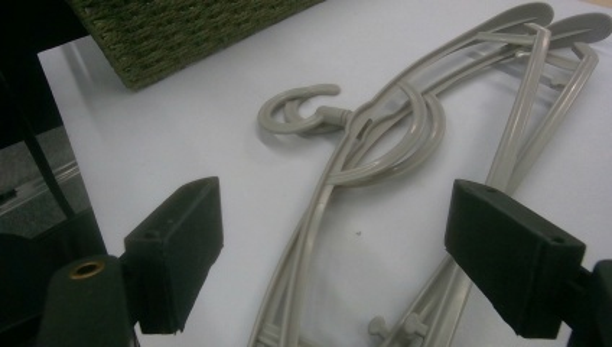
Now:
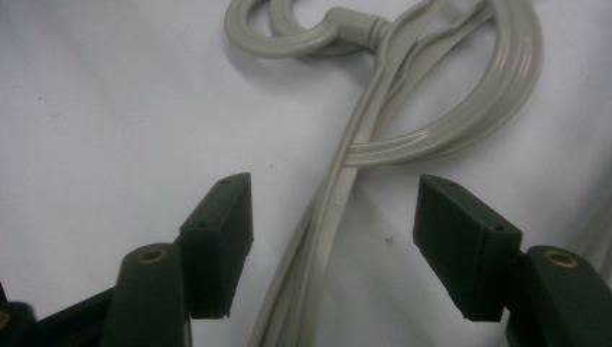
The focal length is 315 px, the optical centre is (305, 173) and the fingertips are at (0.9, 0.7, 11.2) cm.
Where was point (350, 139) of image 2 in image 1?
[328, 169]
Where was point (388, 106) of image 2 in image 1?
[355, 156]
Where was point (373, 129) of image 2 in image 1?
[343, 165]
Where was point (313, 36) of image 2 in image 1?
[309, 121]
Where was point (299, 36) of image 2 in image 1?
[301, 122]
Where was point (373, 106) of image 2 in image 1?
[343, 152]
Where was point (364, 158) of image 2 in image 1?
[338, 179]
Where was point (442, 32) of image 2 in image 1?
[385, 116]
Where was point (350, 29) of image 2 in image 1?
[330, 116]
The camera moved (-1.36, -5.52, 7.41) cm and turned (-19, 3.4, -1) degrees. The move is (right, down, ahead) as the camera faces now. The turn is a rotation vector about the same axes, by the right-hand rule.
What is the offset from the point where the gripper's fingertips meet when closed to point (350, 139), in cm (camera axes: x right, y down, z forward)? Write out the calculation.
In image 1: (328, 169)
Lens distortion: small
Without the rotation = (328, 169) rotated by (19, -3.4, 1) degrees = (311, 60)
Shift in y = 60 - 139 = -79 px
Pixels from centre = 60 - 173 = -113 px
Depth = (focal length * move down - pixels from centre * move ahead) / shift = (315 * (-5.52) - (-113) * 7.41) / (-79) = (-1738.8 - (-837.33)) / (-79) = -901.47 / (-79) = 11.4 cm
Right of the camera = (x - centre x) * depth / focal length = (350 - 305) * 11.4 / 315 = 1.6 cm
Down from the camera = (y - centre y) * depth / focal length = (139 - 173) * 11.4 / 315 = -1.2 cm
Offset = (right, down, depth) - fingertips = (1.6, -1.2, 11.4) - (0.9, 0.7, 11.2) = (0.7, -1.9, 0.2) cm
Would closing now pinch that exact spot? maybe
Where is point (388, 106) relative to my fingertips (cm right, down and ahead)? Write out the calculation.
In image 1: (355, 156)
Lens distortion: small
Without the rotation = (355, 156) rotated by (19, -3.4, 1) degrees = (340, 47)
Shift in y = 47 - 106 = -59 px
Pixels from centre = 47 - 173 = -126 px
Depth = (focal length * move down - pixels from centre * move ahead) / shift = (315 * (-5.52) - (-126) * 7.41) / (-59) = (-1738.8 - (-933.66)) / (-59) = -805.14 / (-59) = 13.6 cm
Right of the camera = (x - centre x) * depth / focal length = (388 - 305) * 13.6 / 315 = 3.6 cm
Down from the camera = (y - centre y) * depth / focal length = (106 - 173) * 13.6 / 315 = -2.9 cm
Offset = (right, down, depth) - fingertips = (3.6, -2.9, 13.6) - (0.9, 0.7, 11.2) = (2.7, -3.6, 2.4) cm
Would closing now pinch that exact spot? no
